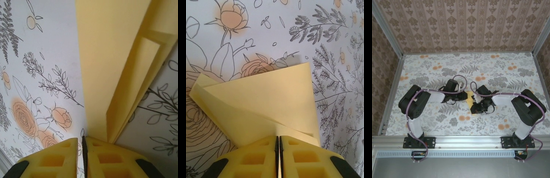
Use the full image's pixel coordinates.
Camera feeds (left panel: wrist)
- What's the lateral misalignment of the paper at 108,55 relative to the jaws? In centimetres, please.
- right 1.2 centimetres
